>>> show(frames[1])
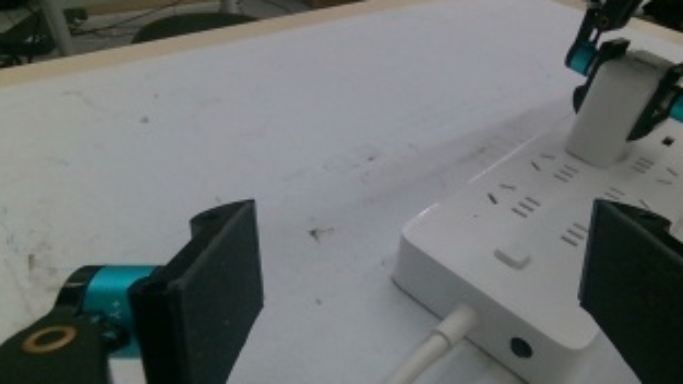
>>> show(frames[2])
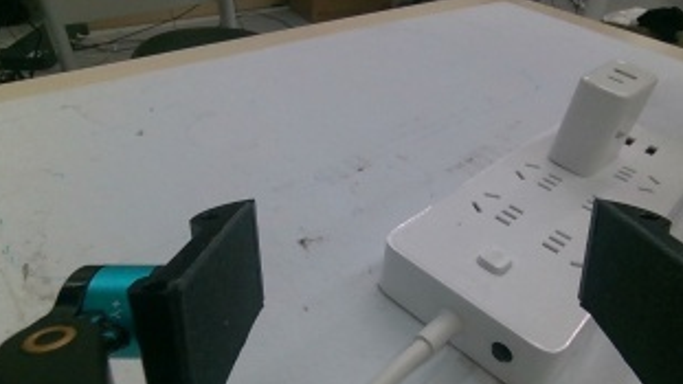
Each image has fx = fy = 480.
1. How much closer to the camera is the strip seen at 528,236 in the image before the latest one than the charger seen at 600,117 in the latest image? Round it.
3 centimetres
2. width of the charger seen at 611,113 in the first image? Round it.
3 centimetres
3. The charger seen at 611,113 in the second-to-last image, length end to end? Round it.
6 centimetres
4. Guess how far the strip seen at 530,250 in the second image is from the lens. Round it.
21 centimetres
